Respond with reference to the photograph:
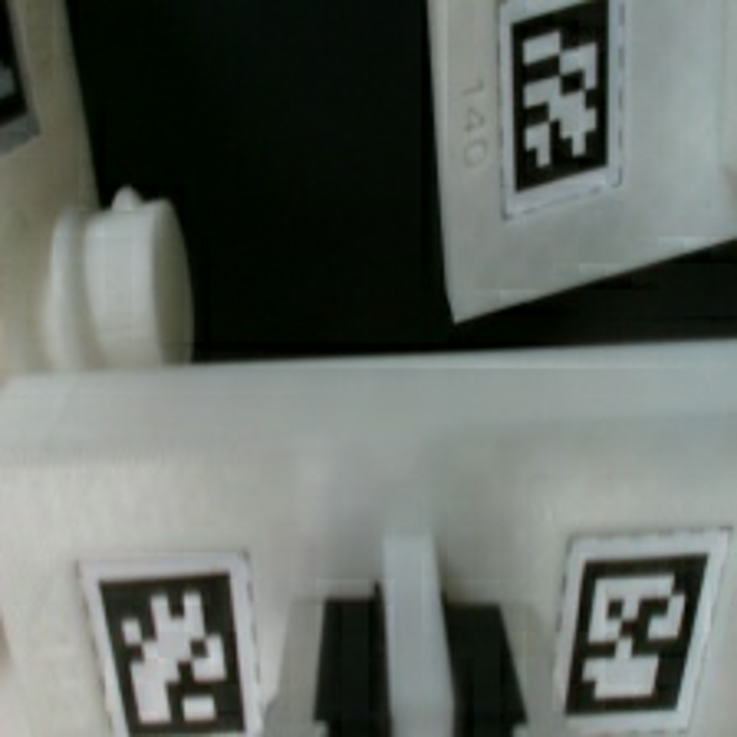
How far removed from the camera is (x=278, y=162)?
12.1cm

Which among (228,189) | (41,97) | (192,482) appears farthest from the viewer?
(228,189)

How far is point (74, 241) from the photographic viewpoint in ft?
0.29

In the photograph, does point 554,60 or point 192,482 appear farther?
point 554,60

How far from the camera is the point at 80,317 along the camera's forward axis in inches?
3.40

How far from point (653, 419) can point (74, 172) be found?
0.370 feet

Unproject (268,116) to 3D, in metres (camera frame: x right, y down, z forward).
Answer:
(-0.024, -0.032, 0.119)

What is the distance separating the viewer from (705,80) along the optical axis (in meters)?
0.11

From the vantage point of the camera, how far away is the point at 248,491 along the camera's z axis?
70mm

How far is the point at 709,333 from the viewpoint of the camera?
13.5 centimetres

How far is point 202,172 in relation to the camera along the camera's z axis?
0.12 metres

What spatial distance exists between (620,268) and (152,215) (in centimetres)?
9.8

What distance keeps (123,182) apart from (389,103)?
0.205 feet

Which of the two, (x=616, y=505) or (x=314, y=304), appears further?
(x=314, y=304)

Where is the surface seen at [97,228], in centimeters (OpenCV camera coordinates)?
(-4.8, -1.3, 9.0)

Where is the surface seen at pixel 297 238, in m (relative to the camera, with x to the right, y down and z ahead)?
(-0.018, -0.017, 0.126)

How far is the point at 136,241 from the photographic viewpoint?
0.09 m

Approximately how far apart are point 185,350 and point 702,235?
0.11 meters

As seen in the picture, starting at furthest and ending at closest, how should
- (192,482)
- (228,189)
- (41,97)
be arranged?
(228,189), (41,97), (192,482)

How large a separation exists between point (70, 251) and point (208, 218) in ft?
0.13

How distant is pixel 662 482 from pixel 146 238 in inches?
3.27

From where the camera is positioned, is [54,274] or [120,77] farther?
[120,77]

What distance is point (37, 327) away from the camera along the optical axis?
86 millimetres
